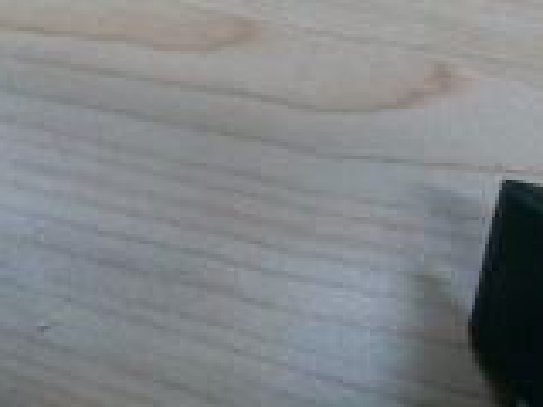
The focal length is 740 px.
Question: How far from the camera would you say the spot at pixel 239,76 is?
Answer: 0.123 m

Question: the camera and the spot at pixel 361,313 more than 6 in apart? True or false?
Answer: False

